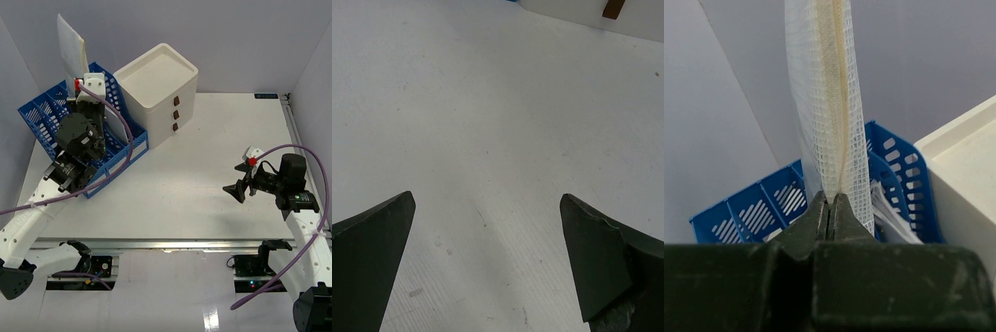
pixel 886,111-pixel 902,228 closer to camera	pixel 902,228
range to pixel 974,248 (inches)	14.8
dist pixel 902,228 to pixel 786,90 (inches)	16.8
